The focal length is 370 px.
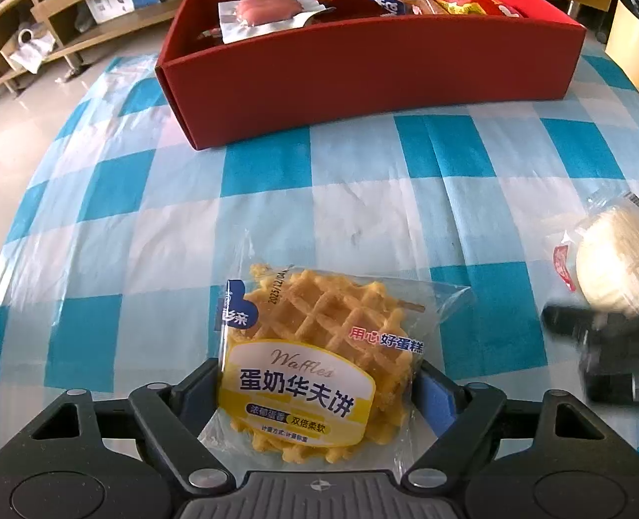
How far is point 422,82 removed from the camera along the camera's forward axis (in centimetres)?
21.2

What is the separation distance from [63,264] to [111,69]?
0.26 meters

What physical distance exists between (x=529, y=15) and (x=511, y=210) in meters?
0.19

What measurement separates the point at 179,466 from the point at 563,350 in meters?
0.17

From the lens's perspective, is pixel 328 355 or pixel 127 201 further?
pixel 127 201

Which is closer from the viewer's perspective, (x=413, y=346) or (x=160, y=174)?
(x=413, y=346)

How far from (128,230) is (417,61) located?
0.668ft

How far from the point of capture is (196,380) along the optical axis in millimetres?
114

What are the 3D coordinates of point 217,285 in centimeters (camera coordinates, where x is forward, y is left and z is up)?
(18.5, 5.2, -1.3)

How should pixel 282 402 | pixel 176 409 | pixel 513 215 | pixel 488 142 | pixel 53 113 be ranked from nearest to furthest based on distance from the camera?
pixel 176 409, pixel 282 402, pixel 513 215, pixel 488 142, pixel 53 113

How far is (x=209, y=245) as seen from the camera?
19.6cm

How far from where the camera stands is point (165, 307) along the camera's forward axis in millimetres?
182

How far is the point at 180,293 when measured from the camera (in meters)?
0.18

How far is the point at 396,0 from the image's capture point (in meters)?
0.25

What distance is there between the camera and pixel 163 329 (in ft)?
0.58

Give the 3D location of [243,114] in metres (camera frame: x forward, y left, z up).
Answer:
(0.212, 0.046, 0.089)

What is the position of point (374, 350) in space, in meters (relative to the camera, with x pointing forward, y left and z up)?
(0.130, -0.020, -0.033)

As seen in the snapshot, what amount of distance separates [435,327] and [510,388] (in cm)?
4.7

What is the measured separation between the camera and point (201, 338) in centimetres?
17.3

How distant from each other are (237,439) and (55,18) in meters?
1.21

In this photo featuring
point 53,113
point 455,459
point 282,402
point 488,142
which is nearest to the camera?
point 455,459

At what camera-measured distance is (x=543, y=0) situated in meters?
0.20

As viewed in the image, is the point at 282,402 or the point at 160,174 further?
the point at 160,174
